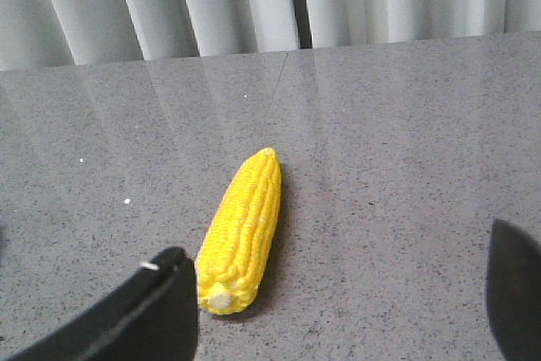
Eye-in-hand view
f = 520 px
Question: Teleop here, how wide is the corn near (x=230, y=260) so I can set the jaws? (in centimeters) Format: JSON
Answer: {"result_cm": 4.5}

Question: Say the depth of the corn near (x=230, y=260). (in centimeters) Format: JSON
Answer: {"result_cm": 34.8}

